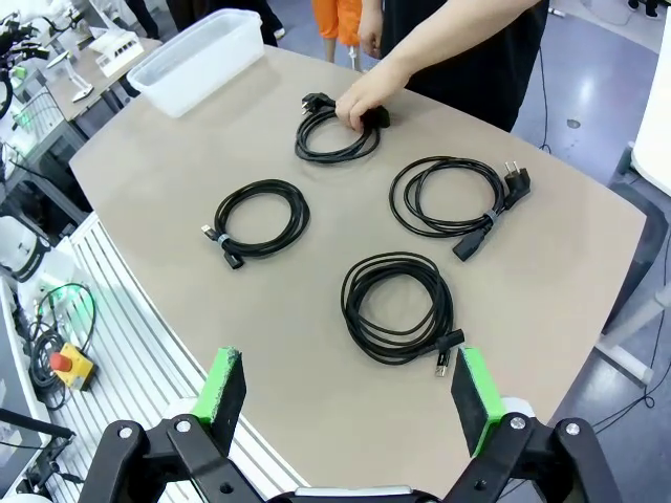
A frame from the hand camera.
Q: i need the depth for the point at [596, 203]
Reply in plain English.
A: From the lens, the point at [596, 203] is about 19.1 inches away.
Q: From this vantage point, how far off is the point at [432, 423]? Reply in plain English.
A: The estimated depth of the point at [432, 423] from the camera is 15.7 inches.
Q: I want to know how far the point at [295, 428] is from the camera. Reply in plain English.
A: The image puts the point at [295, 428] at a depth of 16.8 inches.
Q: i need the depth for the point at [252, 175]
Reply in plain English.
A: The range from the camera to the point at [252, 175] is 25.4 inches.
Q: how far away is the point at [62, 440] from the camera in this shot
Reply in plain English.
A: The point at [62, 440] has a depth from the camera of 23.9 inches.
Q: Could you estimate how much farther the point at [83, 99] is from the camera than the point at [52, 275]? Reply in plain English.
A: The depth of the point at [83, 99] minus the depth of the point at [52, 275] comes out to 25.4 inches.
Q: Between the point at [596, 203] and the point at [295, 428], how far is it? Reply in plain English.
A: distance from the point at [295, 428] to the point at [596, 203] is roughly 21.0 inches
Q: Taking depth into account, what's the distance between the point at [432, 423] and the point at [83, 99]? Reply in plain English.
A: From the point at [432, 423] to the point at [83, 99] it is 75.5 inches.
